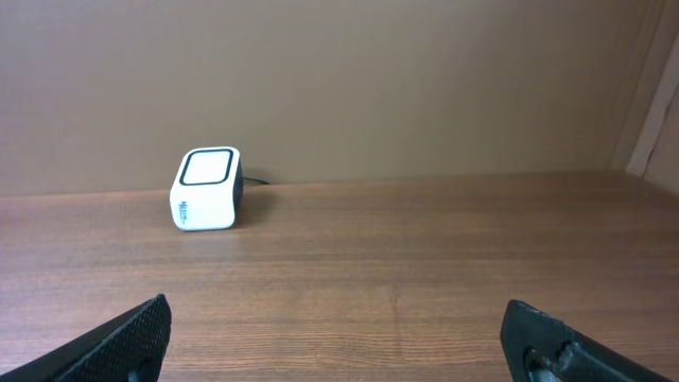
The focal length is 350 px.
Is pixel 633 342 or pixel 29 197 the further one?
pixel 29 197

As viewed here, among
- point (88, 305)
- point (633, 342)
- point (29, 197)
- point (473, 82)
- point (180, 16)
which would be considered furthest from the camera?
point (29, 197)

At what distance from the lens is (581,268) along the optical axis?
386mm

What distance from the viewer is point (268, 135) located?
599mm

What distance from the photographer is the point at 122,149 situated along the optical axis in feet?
1.989

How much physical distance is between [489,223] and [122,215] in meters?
0.561

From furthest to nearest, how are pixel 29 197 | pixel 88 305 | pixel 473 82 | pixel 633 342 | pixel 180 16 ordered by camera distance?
1. pixel 29 197
2. pixel 473 82
3. pixel 180 16
4. pixel 88 305
5. pixel 633 342

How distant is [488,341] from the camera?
0.305 m

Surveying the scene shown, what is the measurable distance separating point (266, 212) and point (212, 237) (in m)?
0.092

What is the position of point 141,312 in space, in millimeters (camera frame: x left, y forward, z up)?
(47, 82, -30)

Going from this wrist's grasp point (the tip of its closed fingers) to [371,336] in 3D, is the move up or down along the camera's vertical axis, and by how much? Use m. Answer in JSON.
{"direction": "down", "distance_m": 0.100}

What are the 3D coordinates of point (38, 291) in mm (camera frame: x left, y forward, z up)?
(341, 390, -116)

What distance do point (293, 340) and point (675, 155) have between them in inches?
25.92

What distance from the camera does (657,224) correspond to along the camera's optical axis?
462 mm

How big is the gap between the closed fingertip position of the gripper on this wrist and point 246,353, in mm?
248

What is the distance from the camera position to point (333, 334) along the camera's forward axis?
31.8cm

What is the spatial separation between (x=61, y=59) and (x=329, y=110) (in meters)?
0.434

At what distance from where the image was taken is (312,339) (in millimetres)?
315

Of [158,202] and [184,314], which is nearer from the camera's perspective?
[184,314]

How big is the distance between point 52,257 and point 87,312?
0.153m

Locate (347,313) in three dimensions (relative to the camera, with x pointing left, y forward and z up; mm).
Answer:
(-11, 342, -123)

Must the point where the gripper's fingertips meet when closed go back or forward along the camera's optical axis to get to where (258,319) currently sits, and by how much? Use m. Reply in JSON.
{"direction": "forward", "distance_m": 0.243}

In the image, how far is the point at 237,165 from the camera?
521mm

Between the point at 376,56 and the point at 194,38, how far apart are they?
285mm

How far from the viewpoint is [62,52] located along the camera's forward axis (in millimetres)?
537

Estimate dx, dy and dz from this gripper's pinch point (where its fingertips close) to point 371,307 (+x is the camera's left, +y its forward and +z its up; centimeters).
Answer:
(-3.6, 25.3, -8.4)

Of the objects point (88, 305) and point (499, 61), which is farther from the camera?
point (499, 61)
